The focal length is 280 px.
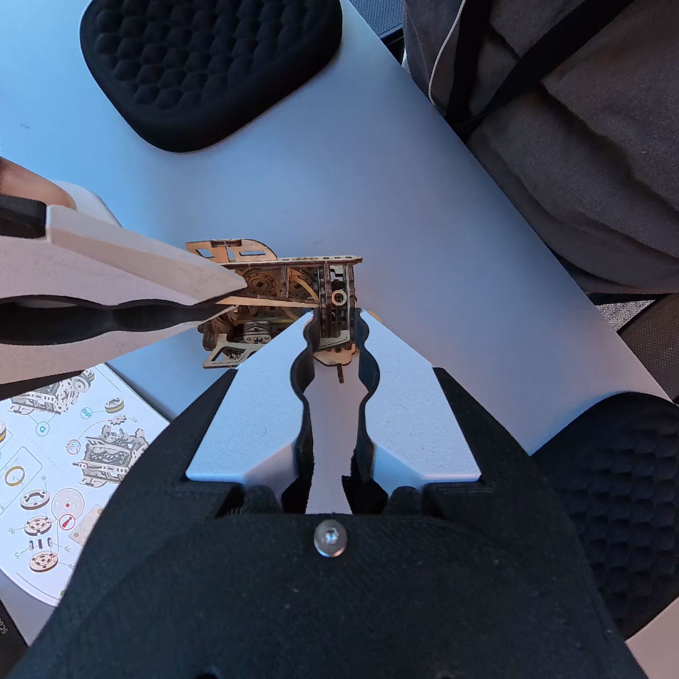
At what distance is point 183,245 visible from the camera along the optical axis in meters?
0.21

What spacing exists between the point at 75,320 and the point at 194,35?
23.3cm

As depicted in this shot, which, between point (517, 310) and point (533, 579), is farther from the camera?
point (517, 310)

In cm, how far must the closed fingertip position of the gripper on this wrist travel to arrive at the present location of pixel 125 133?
22.3

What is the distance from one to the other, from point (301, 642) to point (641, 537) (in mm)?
282

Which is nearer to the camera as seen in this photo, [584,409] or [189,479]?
[189,479]

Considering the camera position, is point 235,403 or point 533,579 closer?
point 533,579

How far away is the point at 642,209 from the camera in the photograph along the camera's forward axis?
14.6 centimetres

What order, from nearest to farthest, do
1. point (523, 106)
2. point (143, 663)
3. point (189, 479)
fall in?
point (143, 663) < point (189, 479) < point (523, 106)

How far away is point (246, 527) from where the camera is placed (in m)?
0.05

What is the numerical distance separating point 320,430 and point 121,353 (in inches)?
5.39

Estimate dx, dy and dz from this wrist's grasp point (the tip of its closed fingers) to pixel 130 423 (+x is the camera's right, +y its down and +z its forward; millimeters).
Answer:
(-148, 74, 49)

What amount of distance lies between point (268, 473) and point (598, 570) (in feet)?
0.87

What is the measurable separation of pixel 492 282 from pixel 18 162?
36.6 centimetres

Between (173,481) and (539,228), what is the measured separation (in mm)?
273

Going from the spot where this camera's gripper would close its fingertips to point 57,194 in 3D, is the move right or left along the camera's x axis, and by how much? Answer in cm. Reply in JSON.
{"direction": "left", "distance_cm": 8.8}

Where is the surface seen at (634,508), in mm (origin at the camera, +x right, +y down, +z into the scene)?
(205, 117, 198)

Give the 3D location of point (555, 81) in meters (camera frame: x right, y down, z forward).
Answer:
(0.109, -0.130, 0.143)

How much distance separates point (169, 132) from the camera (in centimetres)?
20.3

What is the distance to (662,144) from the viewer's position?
0.12 metres

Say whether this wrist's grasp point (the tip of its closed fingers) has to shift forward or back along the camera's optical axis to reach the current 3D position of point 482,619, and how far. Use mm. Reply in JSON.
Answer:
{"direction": "back", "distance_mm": 111}

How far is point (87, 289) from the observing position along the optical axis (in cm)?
8.6

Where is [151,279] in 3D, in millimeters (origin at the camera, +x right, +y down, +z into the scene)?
(-62, -20, 94)

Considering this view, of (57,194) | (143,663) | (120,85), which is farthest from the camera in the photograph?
(120,85)

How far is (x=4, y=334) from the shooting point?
0.288 ft

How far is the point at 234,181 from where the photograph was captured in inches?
8.55

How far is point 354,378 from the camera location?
0.702 feet
